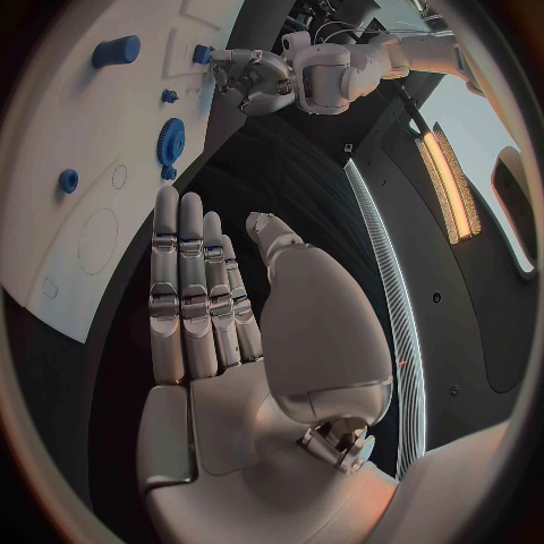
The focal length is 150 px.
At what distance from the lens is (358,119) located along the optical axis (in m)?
1.648

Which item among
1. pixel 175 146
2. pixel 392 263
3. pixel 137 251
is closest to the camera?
pixel 175 146

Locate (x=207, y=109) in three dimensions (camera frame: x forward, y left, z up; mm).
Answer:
(241, 127, 279)

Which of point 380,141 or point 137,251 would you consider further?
point 380,141

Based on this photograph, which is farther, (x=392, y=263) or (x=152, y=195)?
(x=392, y=263)

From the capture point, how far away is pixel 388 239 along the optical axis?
1286mm

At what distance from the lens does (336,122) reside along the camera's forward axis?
179.5cm

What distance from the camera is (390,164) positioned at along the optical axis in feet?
4.328

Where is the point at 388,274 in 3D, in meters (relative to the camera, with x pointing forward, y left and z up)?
(1.220, -1.178, -0.019)

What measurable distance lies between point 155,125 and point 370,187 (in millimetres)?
2262

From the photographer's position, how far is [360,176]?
6.029ft

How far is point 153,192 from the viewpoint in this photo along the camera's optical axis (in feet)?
0.655

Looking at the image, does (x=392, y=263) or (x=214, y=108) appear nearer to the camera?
(x=214, y=108)

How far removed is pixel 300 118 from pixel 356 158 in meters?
1.033

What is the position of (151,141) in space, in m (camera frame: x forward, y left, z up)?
(0.140, 0.156, 0.141)

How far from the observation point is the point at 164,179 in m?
0.219

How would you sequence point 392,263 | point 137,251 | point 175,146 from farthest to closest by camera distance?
point 392,263 → point 137,251 → point 175,146

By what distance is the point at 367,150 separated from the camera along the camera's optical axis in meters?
1.730

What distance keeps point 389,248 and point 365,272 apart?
0.439 metres

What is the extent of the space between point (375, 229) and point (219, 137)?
5.697ft

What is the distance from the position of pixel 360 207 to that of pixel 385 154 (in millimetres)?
695

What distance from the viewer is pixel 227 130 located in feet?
1.525

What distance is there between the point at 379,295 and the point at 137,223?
5.168ft
